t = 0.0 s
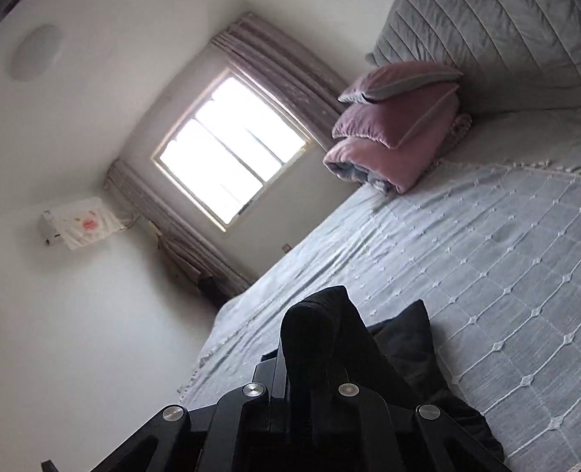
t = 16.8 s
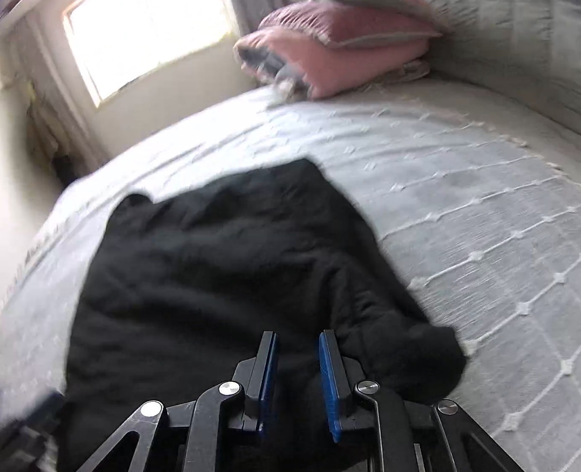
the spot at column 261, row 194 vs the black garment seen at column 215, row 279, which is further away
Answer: The spot at column 261, row 194.
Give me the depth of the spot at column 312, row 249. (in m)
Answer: 0.17 m.
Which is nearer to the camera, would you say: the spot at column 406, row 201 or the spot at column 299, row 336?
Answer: The spot at column 299, row 336.
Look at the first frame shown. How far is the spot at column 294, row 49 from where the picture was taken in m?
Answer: 2.22 m.
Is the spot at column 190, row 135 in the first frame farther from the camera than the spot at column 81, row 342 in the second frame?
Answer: Yes.
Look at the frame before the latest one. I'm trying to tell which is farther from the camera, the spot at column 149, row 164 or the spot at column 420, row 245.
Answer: The spot at column 149, row 164.
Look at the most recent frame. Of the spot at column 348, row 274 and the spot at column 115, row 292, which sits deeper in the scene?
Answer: The spot at column 115, row 292.
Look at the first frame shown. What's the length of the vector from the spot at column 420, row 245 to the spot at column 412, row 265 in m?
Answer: 0.07 m.
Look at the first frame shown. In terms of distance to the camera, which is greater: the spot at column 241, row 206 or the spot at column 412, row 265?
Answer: The spot at column 241, row 206.
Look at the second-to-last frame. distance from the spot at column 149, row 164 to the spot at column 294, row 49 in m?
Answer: 1.95 m.
